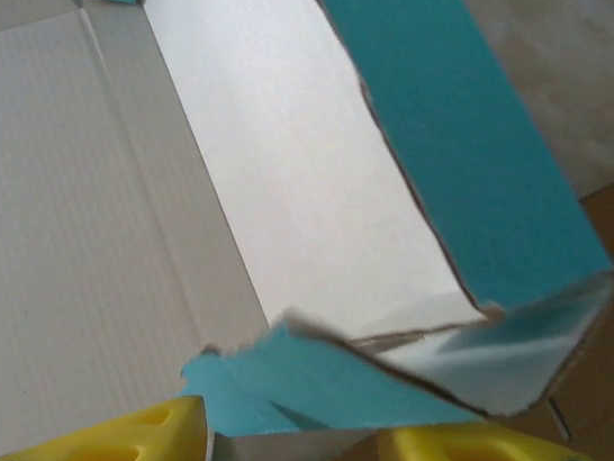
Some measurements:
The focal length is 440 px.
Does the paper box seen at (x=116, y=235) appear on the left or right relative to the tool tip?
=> left
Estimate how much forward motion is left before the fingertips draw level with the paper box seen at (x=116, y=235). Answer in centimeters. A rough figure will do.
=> 10 centimeters
